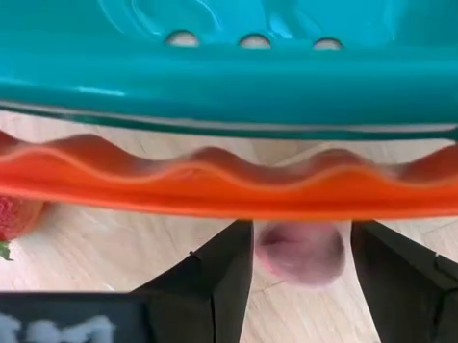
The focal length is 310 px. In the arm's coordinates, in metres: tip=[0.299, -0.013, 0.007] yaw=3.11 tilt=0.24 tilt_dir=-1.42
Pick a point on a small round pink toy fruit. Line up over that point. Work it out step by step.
Small round pink toy fruit: at (298, 252)
Where the gripper would land: (299, 217)
Offset right in the image ≈ -0.001 m
Offset up in the image ≈ -0.013 m
Image right, in the arm's axes = (cos(yaw), sin(yaw)) = (cos(3.11), sin(3.11)) = (-1.000, 0.032)
Image up, in the arm's axes = (-sin(yaw), cos(yaw)) = (-0.032, -1.000)
Move = offset right × image right + offset up × image up = -0.001 × (-1.000, 0.032) + (-0.013) × (-0.032, -1.000) = (0.001, 0.013) m
Target = tip + move = (0.299, -0.013) + (0.001, 0.013) = (0.300, 0.000) m
Distance to move = √(0.001² + 0.013²) = 0.013 m
Already lined up (within 0.02 m)? 0.013 < 0.02, so yes
